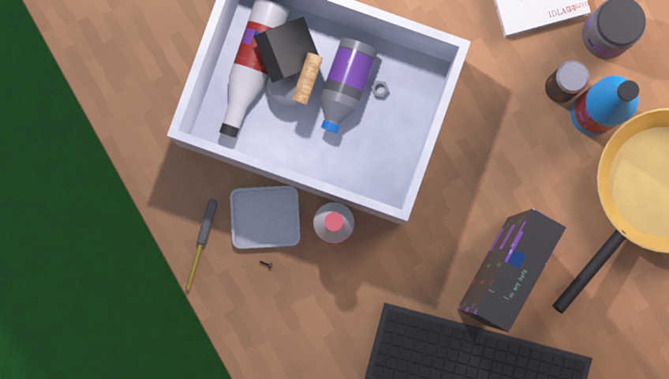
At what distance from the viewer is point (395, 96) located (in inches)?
96.22

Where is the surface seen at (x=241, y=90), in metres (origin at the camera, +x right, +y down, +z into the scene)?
(-0.154, -0.163, 2.391)

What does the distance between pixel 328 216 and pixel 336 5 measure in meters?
0.336

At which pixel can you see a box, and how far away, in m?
(511, 269), 2.117 m

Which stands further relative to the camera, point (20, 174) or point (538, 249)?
point (20, 174)

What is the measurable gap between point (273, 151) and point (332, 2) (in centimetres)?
29.1

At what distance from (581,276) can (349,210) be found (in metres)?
0.398

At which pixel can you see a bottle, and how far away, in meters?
(250,64), 2.386 meters

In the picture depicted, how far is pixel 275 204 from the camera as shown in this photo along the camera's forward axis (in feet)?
7.981

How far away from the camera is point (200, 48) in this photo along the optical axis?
7.482 feet

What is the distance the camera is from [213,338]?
2.422 metres

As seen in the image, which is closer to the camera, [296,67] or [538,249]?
[538,249]

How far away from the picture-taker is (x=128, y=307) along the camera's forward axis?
3220 millimetres

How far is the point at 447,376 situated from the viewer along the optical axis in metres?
2.401

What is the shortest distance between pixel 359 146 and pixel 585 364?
1.716 feet

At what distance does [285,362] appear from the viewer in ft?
7.937

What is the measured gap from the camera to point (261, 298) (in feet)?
7.959

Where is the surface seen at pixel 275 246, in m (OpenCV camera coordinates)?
(-0.098, 0.096, 2.421)

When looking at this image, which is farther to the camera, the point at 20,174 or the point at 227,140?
the point at 20,174
